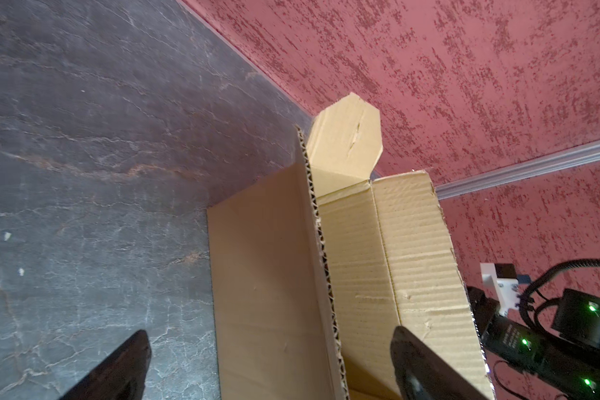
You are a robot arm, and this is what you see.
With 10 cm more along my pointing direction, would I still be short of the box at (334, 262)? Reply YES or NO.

YES.

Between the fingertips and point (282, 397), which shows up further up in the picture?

The fingertips.

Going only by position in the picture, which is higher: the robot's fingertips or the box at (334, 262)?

The box at (334, 262).

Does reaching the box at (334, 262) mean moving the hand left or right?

Right.

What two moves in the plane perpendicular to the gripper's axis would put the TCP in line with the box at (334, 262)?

8.5 cm to the right / 11.6 cm down.

